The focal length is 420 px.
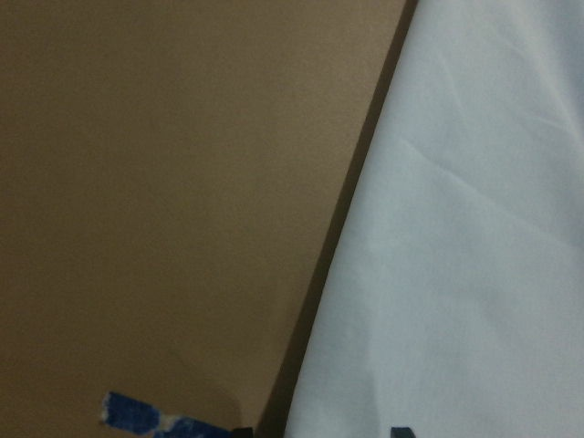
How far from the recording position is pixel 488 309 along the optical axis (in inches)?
7.88

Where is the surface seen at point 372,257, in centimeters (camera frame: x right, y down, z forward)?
(3.4, 1.5, 17.7)

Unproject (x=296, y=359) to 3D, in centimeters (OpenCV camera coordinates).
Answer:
(0.1, 5.3, 16.4)

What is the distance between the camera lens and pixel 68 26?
5.75 inches

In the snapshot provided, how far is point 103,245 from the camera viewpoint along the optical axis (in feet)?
0.470

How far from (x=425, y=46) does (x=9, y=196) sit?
18.2 centimetres

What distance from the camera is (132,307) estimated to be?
5.70 inches

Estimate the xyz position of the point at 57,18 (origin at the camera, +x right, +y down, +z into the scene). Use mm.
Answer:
(-80, -70, 145)

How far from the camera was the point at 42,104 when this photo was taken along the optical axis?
14.1 centimetres

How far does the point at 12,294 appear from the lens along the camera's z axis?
132 millimetres

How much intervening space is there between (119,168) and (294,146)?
6.7 centimetres

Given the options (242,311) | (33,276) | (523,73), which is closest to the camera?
(33,276)

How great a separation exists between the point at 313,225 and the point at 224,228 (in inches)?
1.45

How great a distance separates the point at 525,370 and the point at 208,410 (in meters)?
0.153

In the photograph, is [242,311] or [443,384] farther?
[443,384]

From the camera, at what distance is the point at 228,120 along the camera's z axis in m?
0.164

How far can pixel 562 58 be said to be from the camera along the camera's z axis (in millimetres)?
239

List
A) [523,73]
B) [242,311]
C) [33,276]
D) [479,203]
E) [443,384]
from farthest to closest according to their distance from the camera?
1. [523,73]
2. [479,203]
3. [443,384]
4. [242,311]
5. [33,276]

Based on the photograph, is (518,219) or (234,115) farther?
(518,219)

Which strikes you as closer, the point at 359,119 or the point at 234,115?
the point at 234,115

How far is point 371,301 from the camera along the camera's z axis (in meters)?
0.174

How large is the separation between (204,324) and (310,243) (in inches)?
2.03

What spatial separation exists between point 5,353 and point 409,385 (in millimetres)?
147
